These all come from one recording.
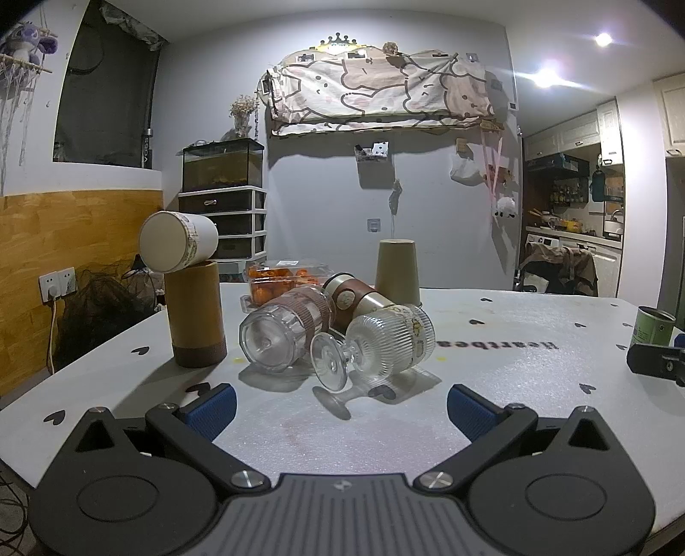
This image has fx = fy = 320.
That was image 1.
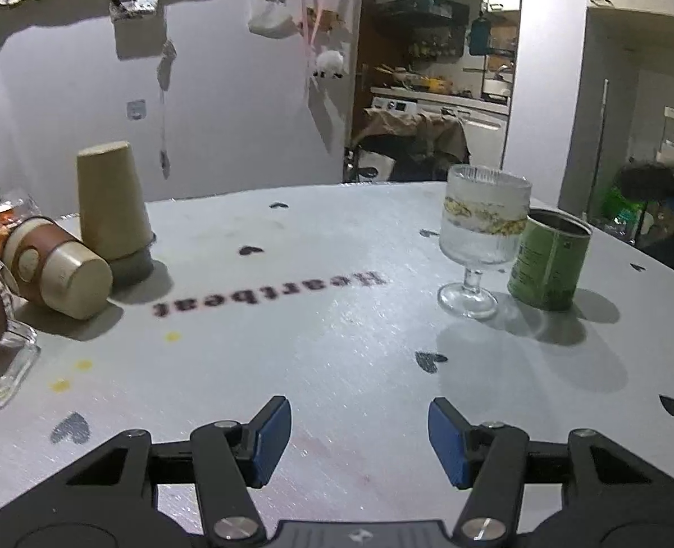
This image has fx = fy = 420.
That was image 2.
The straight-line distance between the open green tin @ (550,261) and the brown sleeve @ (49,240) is 44.2 cm.
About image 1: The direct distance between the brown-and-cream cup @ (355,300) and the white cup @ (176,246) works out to 24.0 cm.
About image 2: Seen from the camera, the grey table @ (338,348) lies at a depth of 29.9 cm.
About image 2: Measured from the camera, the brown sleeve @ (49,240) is 29.7 cm away.
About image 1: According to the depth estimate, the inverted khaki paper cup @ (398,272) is 46.3 cm from the camera.
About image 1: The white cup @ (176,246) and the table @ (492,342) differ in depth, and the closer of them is the white cup.
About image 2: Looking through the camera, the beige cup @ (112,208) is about 34.0 cm away.
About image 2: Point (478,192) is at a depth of 29.9 cm.
